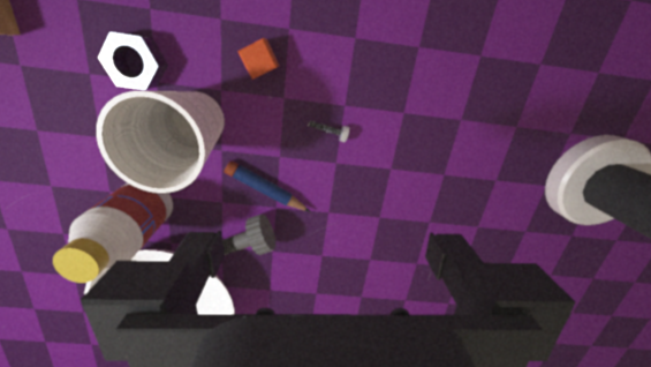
Relative to my fingers, the block near x=258, y=58 is on my left.
The TCP must translate sideways to align with the bolt near x=332, y=129, by 1 cm right.
Measured from the fingertips, the bottle near x=112, y=232 is 19 cm away.
The distance separating point x=116, y=157 from the fingertips is 16 cm.
In the gripper's camera frame, the direction toward the block near x=258, y=58 is up.
The separation between the fingertips and point x=235, y=159 measures 19 cm.
For the fingers to line up with the marker near x=263, y=186, the hand should shift 5 cm left.
My fingers reach the nut near x=121, y=67 once I move 16 cm left, 6 cm up and 16 cm forward.
